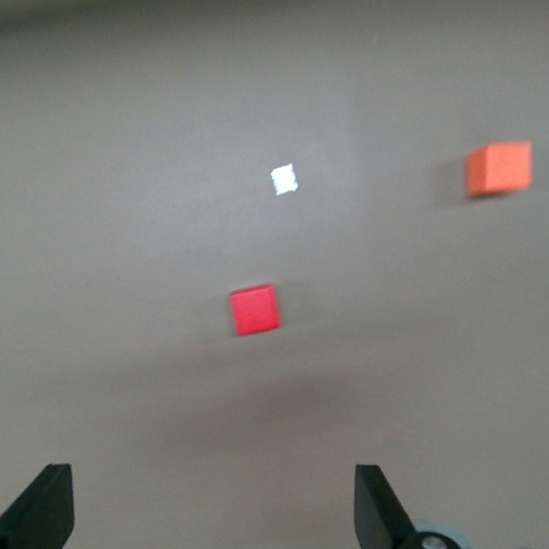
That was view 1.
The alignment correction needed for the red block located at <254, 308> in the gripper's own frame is 2.0 cm right and 1.3 cm up.
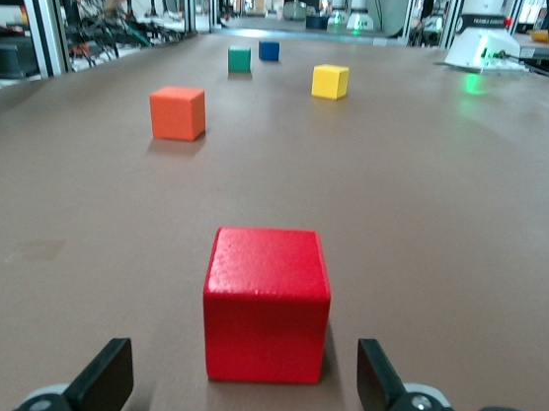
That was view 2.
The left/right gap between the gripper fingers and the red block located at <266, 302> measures 0.9 cm right.
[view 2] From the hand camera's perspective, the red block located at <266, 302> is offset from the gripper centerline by 2.7 cm up.
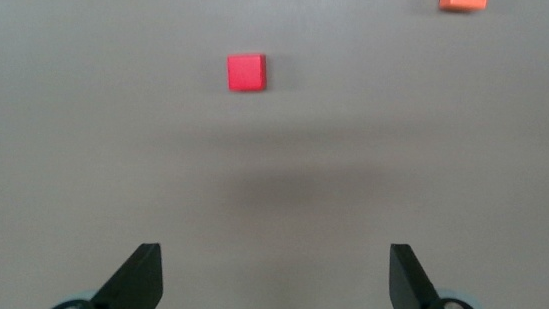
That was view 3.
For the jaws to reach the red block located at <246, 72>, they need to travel 6.7 cm left, 7.6 cm up and 38.5 cm forward.
